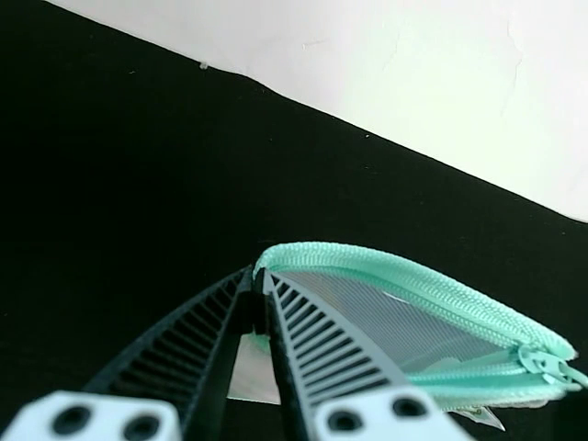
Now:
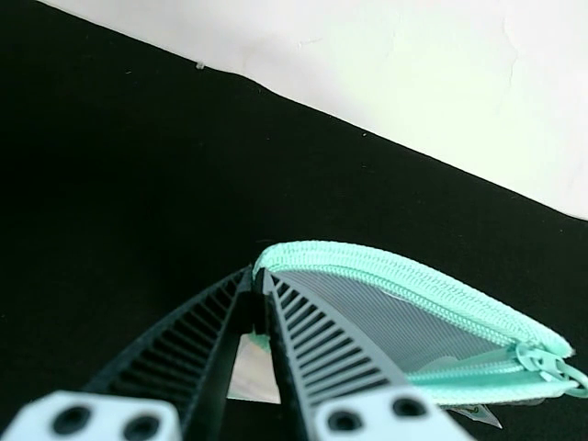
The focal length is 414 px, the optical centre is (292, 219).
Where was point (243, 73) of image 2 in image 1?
[247, 74]
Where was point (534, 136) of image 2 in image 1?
[536, 139]
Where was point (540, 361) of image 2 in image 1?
[543, 363]
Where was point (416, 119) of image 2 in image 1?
[420, 122]
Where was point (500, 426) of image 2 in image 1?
[503, 429]
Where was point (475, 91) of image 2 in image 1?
[478, 94]
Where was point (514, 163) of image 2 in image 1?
[517, 166]
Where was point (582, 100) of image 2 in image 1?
[586, 104]
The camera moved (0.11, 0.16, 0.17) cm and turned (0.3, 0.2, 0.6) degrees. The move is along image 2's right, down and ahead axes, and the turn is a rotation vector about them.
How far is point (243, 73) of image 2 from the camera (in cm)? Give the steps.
Match in image 1: (247, 74)
Lens distortion: small
Without the rotation = (247, 74) rotated by (-0.3, -0.2, -0.6) degrees = (244, 77)
Parallax in y = 77 - 73 = 4 px, too small to triangulate
Depth by eye ~ 24.6 cm
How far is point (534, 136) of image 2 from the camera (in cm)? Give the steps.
Match in image 1: (536, 139)
Lens distortion: small
Without the rotation = (536, 139) rotated by (-0.3, -0.2, -0.6) degrees = (533, 139)
Parallax in y = 139 - 136 = 3 px, too small to triangulate
Depth by eye ~ 26.4 cm
